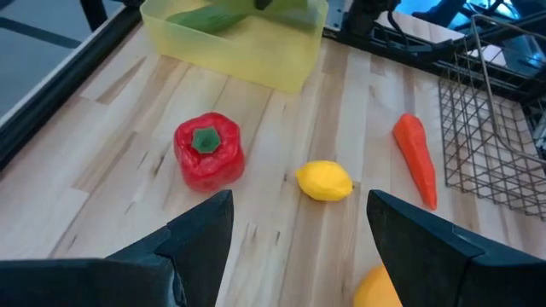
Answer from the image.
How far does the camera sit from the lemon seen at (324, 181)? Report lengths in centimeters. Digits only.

32.2

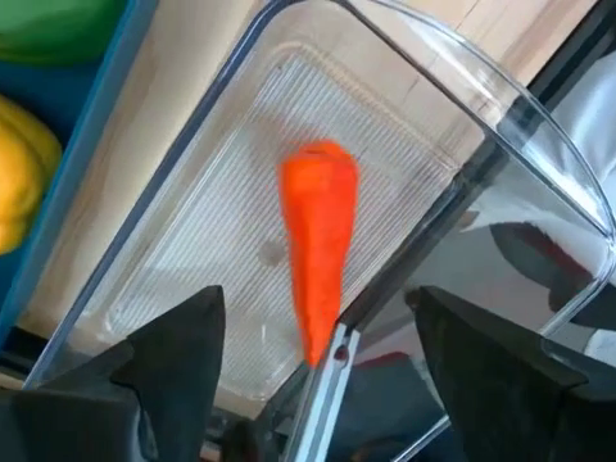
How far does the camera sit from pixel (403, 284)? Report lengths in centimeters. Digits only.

28.3

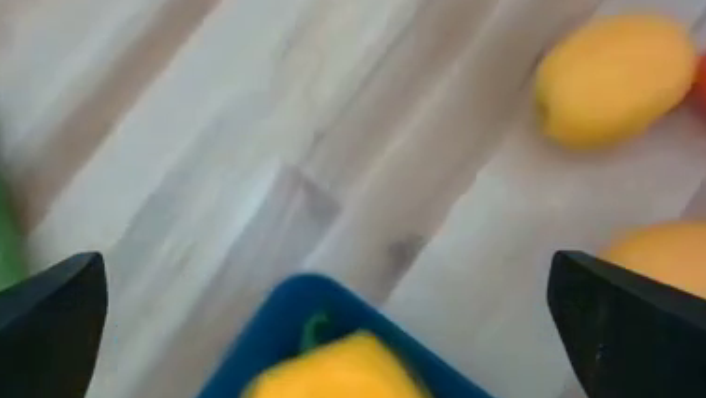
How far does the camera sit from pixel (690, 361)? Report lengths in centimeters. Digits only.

8.2

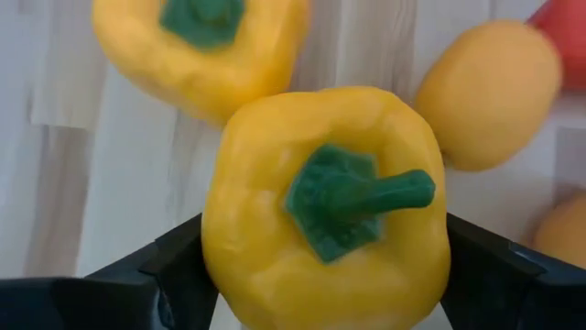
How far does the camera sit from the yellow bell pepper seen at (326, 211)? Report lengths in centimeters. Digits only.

7.0

